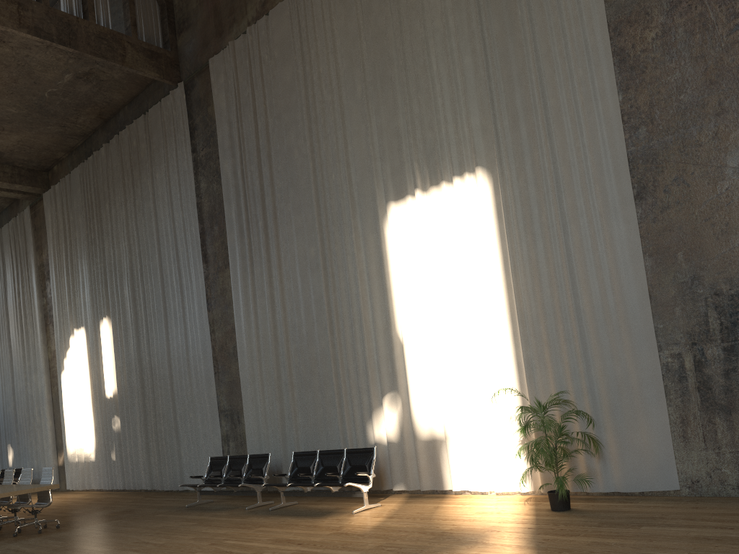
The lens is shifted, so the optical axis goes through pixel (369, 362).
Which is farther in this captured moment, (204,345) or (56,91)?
(56,91)

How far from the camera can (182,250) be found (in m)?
13.6

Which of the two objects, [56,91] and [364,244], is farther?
[56,91]

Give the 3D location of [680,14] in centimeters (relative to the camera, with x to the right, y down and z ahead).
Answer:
(343, -384, 698)

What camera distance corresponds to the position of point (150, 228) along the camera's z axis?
14452 millimetres

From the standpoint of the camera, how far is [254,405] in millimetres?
12019

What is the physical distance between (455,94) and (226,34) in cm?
620

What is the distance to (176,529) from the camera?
8943 millimetres

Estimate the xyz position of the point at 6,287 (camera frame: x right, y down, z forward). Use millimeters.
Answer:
(-11953, -2477, 20863)

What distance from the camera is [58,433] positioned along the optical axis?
18686mm

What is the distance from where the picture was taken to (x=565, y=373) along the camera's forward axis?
7837 mm

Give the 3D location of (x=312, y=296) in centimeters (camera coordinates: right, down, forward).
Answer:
(-98, -114, 1087)

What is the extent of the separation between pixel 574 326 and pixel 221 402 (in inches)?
307

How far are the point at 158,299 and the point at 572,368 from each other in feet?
32.6

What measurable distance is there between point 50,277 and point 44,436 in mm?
4716

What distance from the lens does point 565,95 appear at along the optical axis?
7735 millimetres

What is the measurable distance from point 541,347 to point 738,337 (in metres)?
2.19

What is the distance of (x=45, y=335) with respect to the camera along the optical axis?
751 inches

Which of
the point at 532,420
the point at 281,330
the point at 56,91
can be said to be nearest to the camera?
the point at 532,420

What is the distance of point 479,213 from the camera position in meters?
8.64

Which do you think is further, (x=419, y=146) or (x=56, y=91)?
(x=56, y=91)

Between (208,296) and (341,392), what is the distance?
4483 millimetres

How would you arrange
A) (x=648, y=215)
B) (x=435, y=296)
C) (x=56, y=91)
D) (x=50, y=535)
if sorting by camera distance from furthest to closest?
(x=56, y=91) > (x=50, y=535) > (x=435, y=296) > (x=648, y=215)
